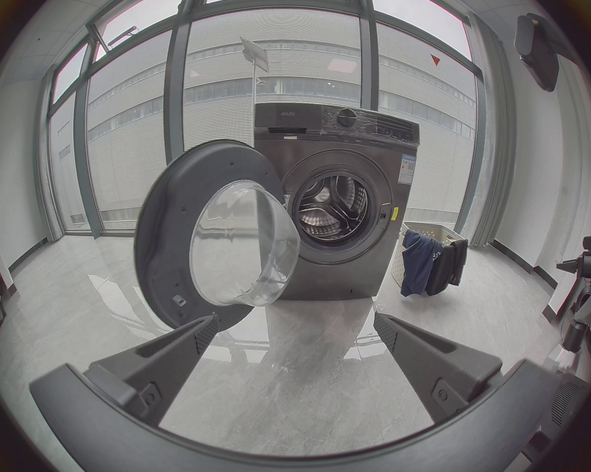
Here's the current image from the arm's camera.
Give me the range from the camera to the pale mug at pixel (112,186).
Not in view

Report the depth value at the point at (388,99).
0.988 m

